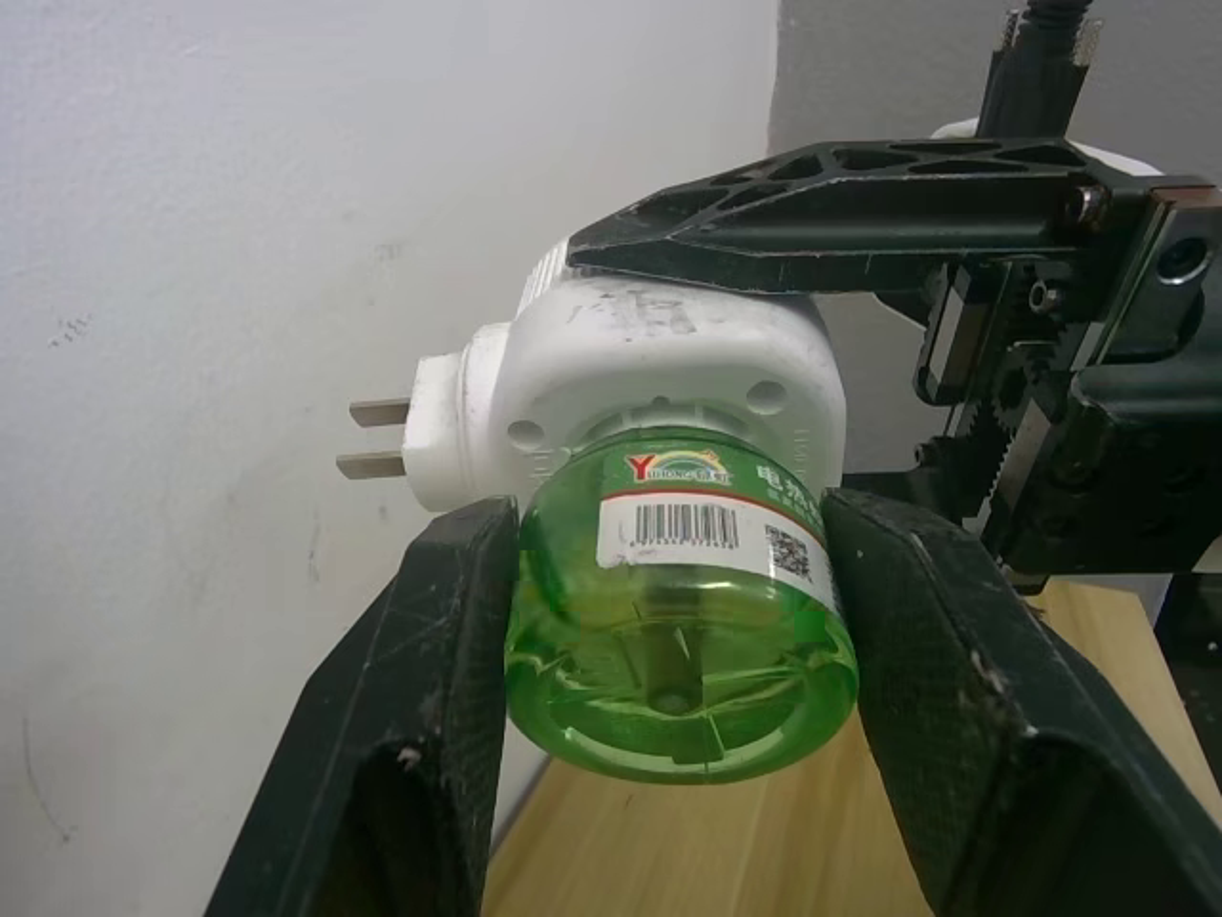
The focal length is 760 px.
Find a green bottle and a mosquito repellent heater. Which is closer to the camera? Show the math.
Green bottle: at (684, 621), depth ≈ 7.7 cm
Mosquito repellent heater: at (642, 383), depth ≈ 9.8 cm
Depths: 7.7 < 9.8
Closer to the camera: green bottle
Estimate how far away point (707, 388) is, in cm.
9.8
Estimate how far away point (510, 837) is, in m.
0.402
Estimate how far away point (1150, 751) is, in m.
0.058
